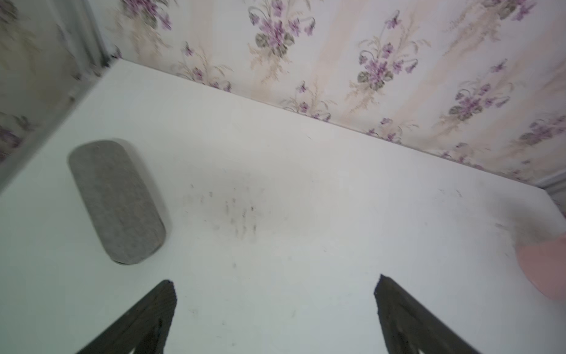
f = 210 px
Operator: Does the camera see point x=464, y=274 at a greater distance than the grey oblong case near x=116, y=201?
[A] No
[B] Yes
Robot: B
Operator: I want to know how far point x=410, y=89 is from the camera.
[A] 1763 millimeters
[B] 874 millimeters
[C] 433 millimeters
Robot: C
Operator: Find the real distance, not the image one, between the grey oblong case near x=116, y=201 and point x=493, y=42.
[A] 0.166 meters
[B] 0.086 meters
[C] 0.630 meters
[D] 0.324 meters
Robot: C
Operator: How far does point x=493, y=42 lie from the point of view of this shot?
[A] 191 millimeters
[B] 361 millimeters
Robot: B
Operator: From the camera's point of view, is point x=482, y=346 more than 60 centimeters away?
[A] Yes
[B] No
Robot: B
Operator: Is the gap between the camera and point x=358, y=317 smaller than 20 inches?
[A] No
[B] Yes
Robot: B
